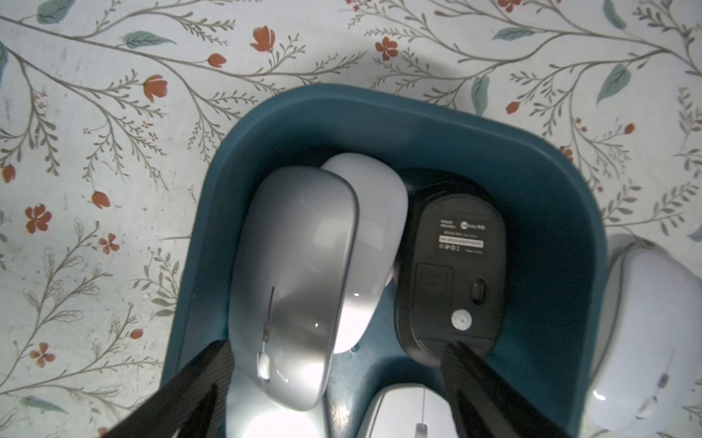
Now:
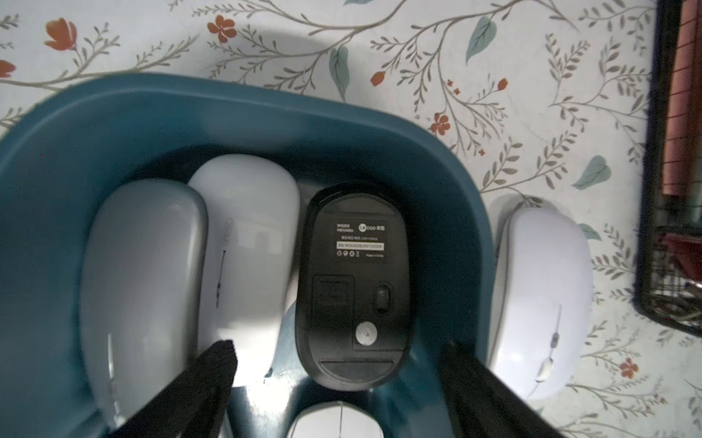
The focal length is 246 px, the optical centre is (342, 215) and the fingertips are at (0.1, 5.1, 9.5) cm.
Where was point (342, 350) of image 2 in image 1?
[438, 331]
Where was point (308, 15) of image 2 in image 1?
[459, 45]
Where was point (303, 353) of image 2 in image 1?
[402, 329]
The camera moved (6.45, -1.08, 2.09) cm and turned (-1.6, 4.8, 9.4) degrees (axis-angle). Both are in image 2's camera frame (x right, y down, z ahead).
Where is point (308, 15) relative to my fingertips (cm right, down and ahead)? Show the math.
Same point in image 1: (459, 45)
Lens distortion: small
With the camera's turn undone = (459, 45) rotated by (1.6, -4.8, -9.4) degrees = (408, 25)
Disparity in x = 408 - 308 = 100 px
Pixels from centre = 408 - 342 = 66 px
Depth = (focal length * move right - pixels from centre * move ahead) / disparity = (246 * 6.45 - 66 * 2.09) / 100 = (1586.7 - 137.94) / 100 = 1448.76 / 100 = 14.5 cm
Right of the camera: about -2.0 cm
Down from the camera: about -11.0 cm
From the fingertips = (right, down, depth) - fingertips = (-2.0, -11.0, 14.5) - (0.1, 5.1, 9.5) = (-2.1, -16.1, 5.0) cm
If I closed now, would that point be between the fingertips? no
